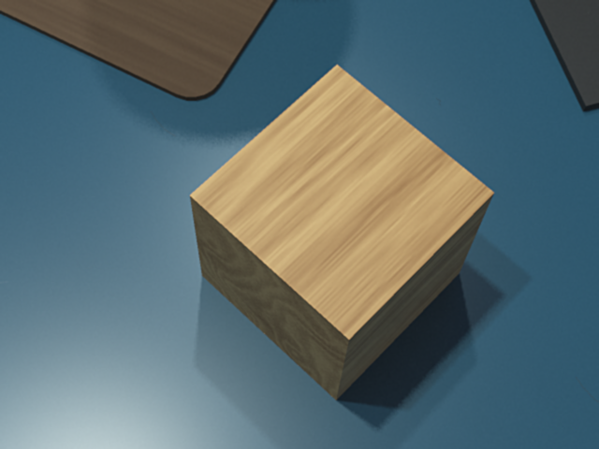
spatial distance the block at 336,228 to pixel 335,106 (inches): 1.4
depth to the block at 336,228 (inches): 10.9
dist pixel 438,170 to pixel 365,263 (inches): 1.3
